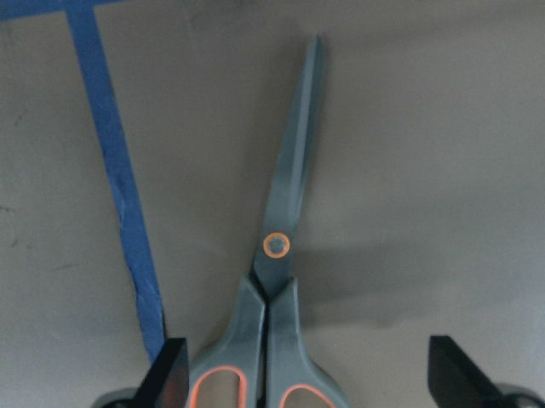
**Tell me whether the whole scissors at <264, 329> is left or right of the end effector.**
Hmm, left.

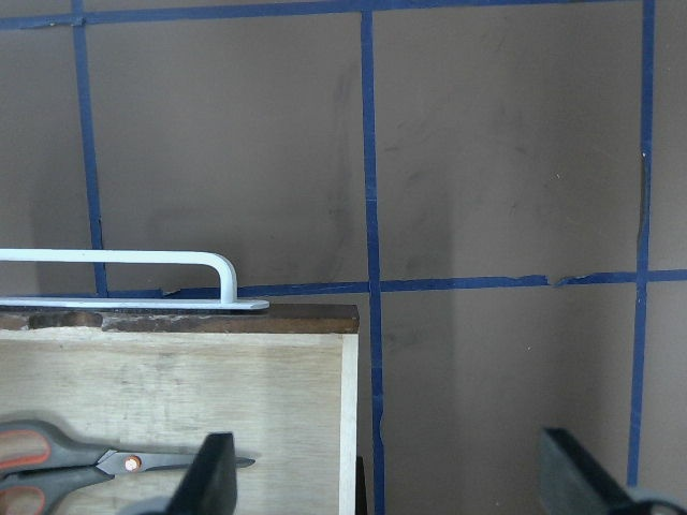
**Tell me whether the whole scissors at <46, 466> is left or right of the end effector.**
Hmm, left.

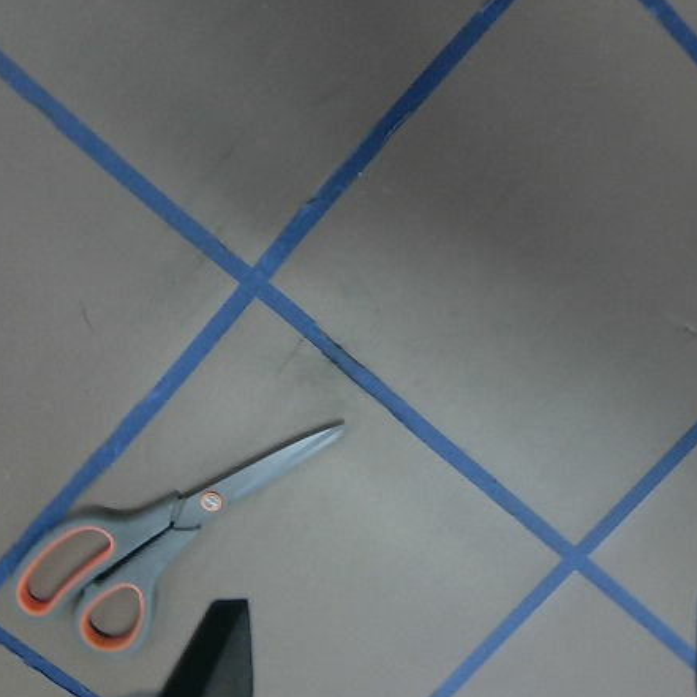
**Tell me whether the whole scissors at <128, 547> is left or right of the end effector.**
Hmm, left.

